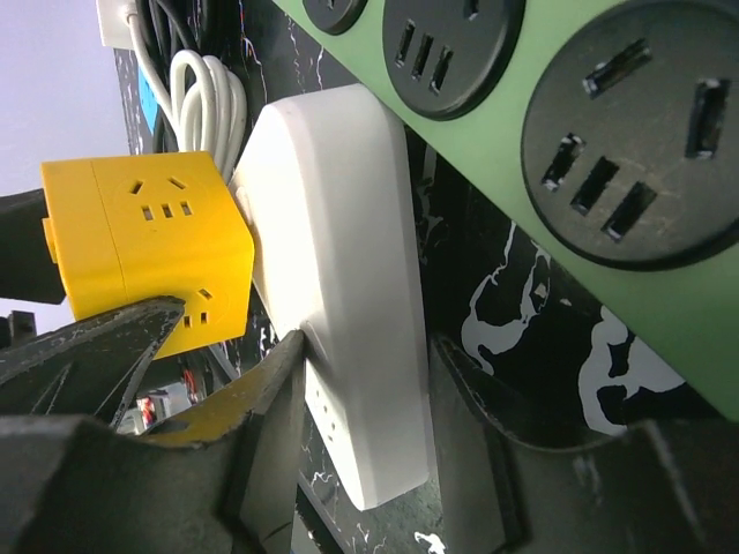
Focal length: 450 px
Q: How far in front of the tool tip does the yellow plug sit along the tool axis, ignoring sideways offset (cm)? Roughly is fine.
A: 3
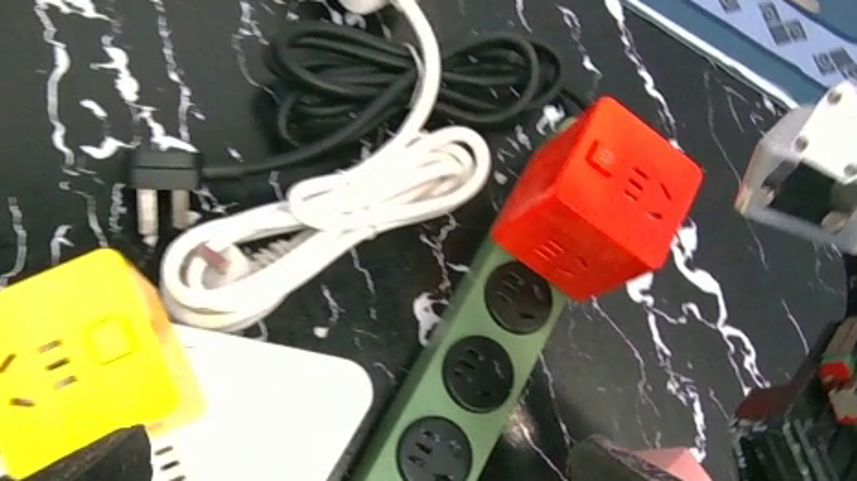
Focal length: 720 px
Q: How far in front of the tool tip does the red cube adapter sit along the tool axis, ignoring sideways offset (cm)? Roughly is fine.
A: 16
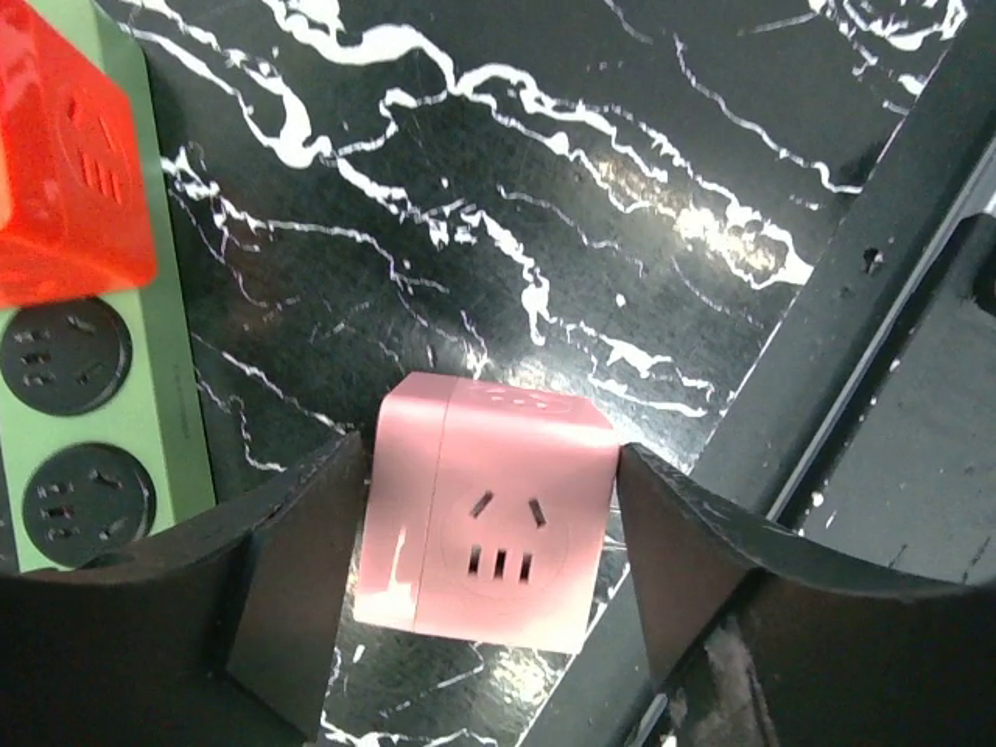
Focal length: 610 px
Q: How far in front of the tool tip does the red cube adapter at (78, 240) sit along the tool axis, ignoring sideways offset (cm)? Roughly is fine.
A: 3
